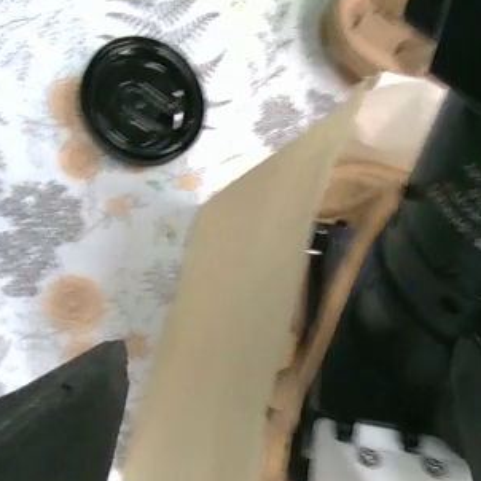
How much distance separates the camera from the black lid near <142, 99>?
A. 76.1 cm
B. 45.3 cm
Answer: B
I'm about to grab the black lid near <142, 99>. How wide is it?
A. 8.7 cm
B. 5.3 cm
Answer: A
